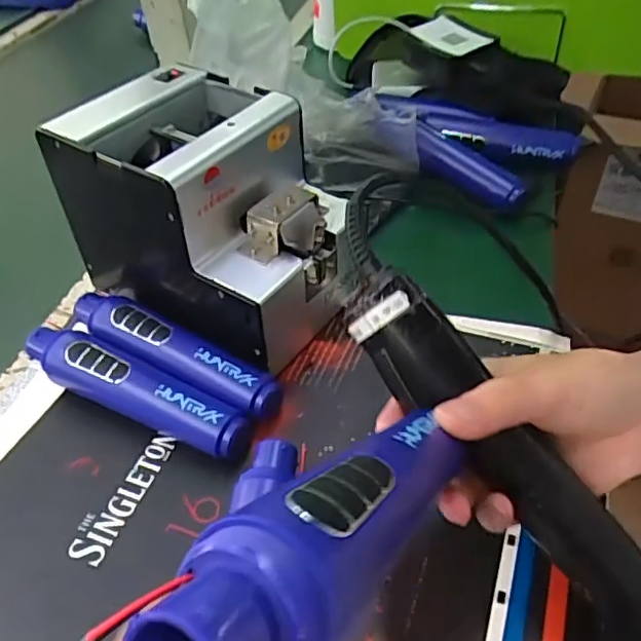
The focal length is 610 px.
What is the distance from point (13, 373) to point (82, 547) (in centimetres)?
16.1

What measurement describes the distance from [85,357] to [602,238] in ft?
3.361

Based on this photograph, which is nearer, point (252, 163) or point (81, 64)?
point (252, 163)

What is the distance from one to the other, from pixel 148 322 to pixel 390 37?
430 mm

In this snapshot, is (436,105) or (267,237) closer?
(267,237)

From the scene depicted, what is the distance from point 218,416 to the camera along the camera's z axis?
368 millimetres

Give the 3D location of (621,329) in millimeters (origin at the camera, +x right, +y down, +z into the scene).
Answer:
(608, 18, 1226)

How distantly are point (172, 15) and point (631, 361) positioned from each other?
491 millimetres

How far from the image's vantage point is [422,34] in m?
0.608

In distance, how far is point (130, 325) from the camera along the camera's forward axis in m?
0.422

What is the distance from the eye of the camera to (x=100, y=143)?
0.376 meters

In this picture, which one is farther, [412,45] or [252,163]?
[412,45]

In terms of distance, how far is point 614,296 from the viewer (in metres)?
1.184

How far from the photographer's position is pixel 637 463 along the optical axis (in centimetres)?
28.9

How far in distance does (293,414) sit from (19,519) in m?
0.175

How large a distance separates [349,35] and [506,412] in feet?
1.780

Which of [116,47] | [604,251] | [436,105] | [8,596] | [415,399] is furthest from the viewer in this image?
[604,251]

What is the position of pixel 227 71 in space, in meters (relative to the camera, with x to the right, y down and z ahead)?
(-0.079, -0.213, 0.520)

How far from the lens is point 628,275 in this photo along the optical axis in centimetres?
117.0

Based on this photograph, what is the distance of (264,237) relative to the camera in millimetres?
398

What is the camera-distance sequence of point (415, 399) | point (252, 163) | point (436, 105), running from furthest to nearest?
point (436, 105) → point (252, 163) → point (415, 399)

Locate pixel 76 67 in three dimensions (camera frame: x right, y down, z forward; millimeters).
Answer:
(-431, -447, 1074)

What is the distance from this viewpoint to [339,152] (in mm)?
532
